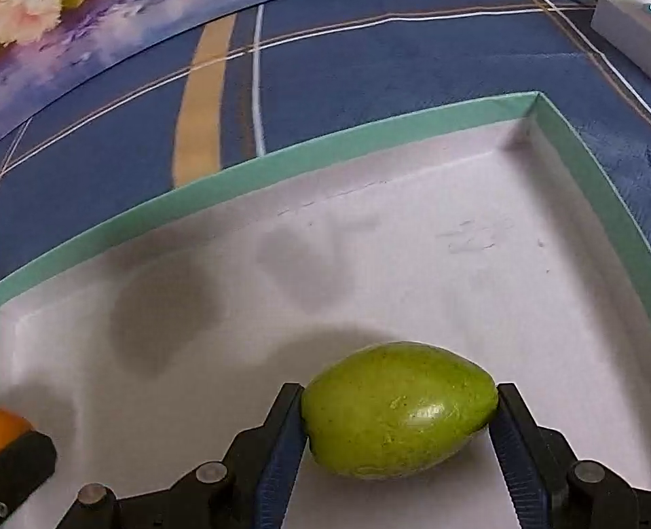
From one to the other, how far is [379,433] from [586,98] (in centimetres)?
19.1

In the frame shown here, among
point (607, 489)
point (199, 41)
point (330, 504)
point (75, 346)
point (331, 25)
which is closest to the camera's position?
point (607, 489)

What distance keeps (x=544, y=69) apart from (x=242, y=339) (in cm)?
20.3

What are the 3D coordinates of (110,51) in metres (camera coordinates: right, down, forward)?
(-0.186, -0.175, 0.282)

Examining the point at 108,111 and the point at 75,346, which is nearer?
the point at 75,346

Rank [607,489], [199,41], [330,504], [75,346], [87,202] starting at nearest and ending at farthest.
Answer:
[607,489], [330,504], [75,346], [87,202], [199,41]

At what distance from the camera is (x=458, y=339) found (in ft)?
0.443

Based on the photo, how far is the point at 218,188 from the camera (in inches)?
6.29

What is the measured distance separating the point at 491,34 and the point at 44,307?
11.54 inches

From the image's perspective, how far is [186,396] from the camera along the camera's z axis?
14.9 centimetres

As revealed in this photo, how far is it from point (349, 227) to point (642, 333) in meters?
0.118

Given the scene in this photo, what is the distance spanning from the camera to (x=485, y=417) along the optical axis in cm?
9.7

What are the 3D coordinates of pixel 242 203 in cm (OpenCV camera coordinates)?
(-3.4, -2.5, 16.7)

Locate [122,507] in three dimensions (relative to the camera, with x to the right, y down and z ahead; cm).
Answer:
(-4.5, 4.9, 7.0)

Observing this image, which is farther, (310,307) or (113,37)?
(113,37)

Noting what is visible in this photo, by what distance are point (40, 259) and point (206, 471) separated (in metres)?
0.149

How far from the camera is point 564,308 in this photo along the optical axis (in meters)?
0.130

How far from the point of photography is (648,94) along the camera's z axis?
0.551ft

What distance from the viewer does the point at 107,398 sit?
15.6 cm

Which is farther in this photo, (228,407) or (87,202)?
(87,202)

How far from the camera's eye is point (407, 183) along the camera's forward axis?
16.8 centimetres

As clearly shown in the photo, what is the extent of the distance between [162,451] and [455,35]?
257 mm

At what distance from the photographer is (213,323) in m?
0.160
